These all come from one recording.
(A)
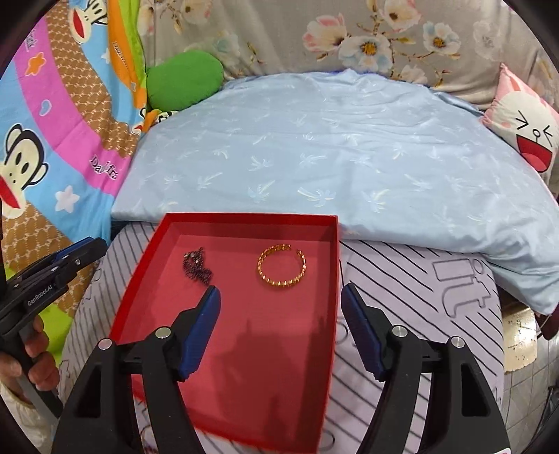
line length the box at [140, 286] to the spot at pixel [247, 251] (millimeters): 155
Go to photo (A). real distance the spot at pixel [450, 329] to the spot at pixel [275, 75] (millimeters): 998
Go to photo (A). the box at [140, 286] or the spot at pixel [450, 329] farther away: box at [140, 286]
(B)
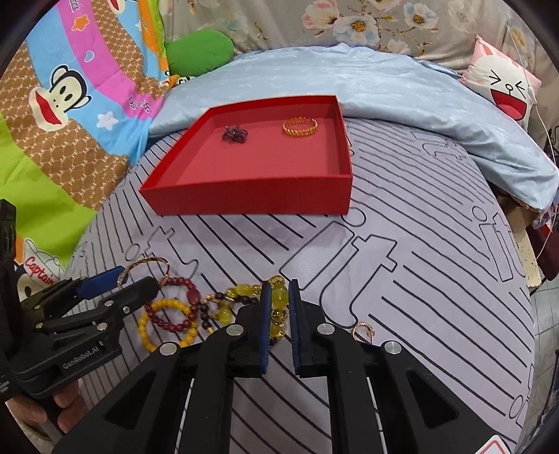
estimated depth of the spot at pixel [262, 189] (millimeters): 196
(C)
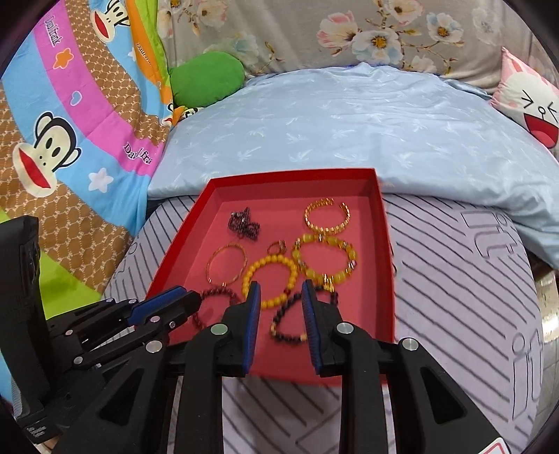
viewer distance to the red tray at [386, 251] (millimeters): 180
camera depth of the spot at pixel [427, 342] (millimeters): 150
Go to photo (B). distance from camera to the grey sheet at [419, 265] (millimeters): 167
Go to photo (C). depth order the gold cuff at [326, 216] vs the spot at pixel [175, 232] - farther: spot at pixel [175, 232]
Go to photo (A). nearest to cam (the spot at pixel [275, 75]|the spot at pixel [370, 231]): spot at pixel [370, 231]
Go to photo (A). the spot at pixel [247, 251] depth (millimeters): 282
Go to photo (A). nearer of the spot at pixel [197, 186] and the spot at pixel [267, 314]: spot at pixel [267, 314]
